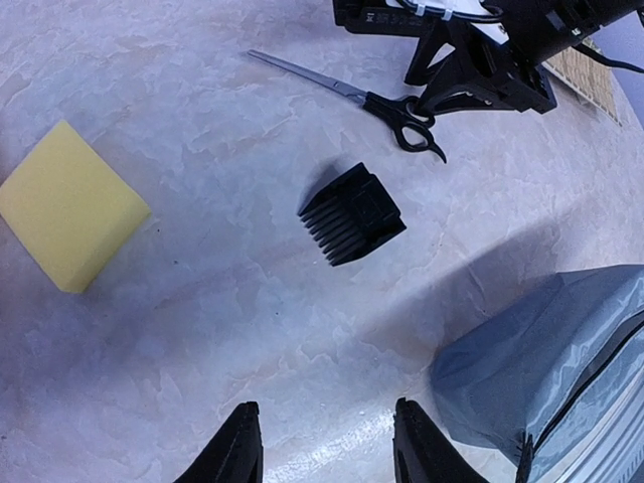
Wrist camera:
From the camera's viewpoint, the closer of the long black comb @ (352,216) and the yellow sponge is the yellow sponge.
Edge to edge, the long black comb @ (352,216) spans 5.5 cm.
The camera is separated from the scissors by 25.7 cm.
